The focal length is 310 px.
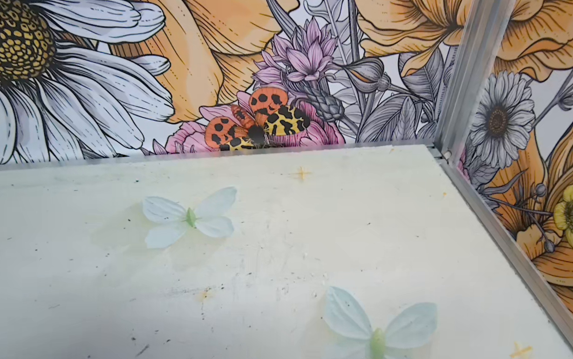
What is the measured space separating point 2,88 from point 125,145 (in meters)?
0.128

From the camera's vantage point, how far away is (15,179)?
44.8 cm

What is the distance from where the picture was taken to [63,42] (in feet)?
1.398

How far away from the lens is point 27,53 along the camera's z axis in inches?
16.99

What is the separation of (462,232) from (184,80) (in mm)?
392

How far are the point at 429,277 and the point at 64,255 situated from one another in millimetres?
363

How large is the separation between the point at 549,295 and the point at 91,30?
0.595 m

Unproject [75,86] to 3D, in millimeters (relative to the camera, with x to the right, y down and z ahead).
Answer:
(-249, -100, 453)

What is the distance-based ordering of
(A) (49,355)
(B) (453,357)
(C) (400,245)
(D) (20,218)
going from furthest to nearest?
(D) (20,218), (C) (400,245), (A) (49,355), (B) (453,357)

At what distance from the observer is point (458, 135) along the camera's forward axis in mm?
487

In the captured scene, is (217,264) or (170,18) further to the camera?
(170,18)

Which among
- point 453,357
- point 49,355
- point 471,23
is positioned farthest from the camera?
point 471,23

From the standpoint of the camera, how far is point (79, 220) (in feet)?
1.257

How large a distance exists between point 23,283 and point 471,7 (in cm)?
58.2

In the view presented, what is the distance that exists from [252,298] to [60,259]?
19.5 cm

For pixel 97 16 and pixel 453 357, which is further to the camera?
pixel 97 16

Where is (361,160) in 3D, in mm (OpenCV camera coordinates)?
(110, -24, 449)

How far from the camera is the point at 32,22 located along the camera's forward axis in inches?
16.32

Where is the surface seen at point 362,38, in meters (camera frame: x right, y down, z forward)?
(0.106, -0.174, 0.435)

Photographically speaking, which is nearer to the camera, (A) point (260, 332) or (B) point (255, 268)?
(A) point (260, 332)

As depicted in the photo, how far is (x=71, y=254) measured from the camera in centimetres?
34.6

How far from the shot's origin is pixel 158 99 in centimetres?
46.7

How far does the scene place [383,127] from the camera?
510 millimetres
